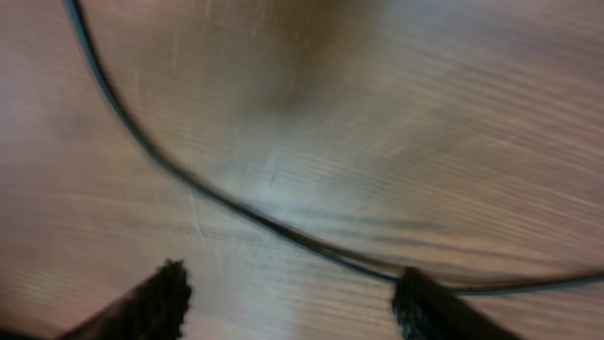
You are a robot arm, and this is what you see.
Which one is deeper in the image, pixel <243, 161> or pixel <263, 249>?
Pixel <263, 249>.
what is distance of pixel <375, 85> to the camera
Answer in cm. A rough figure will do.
Approx. 13 cm.
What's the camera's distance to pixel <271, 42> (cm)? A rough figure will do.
Approx. 12 cm.
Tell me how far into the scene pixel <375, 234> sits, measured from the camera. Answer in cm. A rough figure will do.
Approx. 16 cm.
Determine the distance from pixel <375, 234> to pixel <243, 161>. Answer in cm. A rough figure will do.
Approx. 8 cm.
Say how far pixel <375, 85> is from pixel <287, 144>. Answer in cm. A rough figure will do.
Approx. 5 cm.
